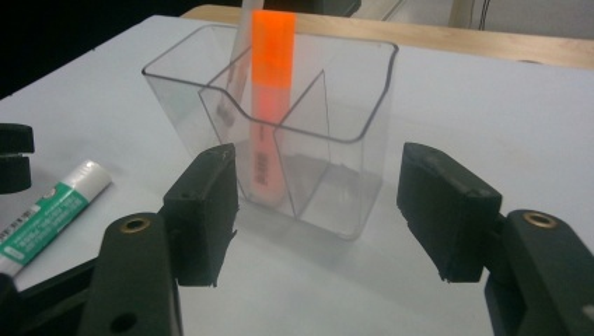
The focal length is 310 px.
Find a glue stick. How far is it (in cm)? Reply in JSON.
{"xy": [53, 210], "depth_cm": 21.8}
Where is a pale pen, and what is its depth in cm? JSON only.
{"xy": [234, 77], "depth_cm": 17.3}
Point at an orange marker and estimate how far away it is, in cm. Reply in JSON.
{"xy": [271, 84], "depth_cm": 17.7}
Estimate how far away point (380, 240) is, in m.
0.191
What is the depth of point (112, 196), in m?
0.246
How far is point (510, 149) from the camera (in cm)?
22.7
